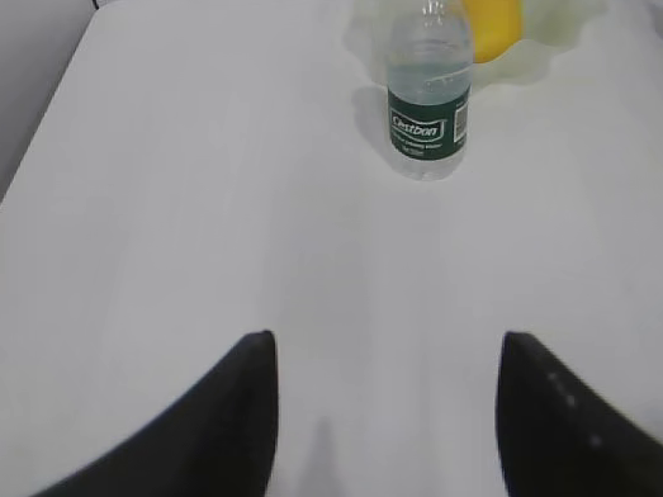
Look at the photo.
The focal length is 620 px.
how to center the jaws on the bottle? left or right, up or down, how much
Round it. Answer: 3 cm right, 2 cm up
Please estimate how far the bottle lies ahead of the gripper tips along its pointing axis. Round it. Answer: 31 cm
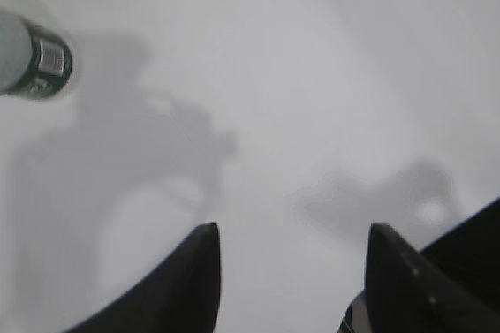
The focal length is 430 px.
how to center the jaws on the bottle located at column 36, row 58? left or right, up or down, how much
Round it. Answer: 17 cm left, 2 cm up
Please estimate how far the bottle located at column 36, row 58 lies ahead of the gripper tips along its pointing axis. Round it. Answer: 20 cm
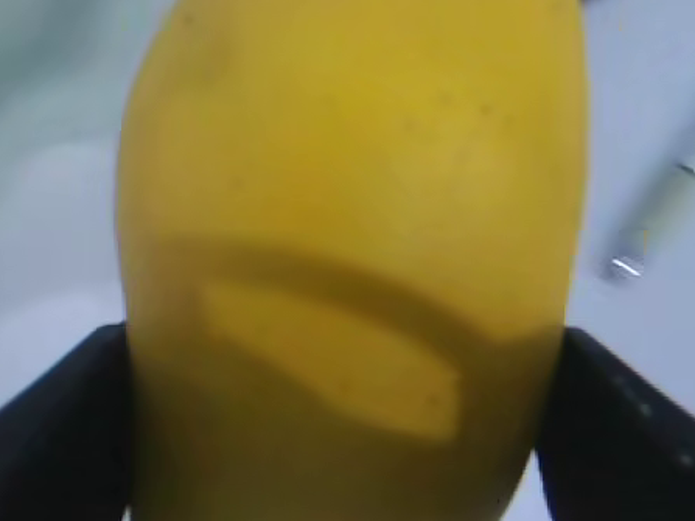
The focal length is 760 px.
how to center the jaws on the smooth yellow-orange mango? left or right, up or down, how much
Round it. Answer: 0 cm right, 4 cm up
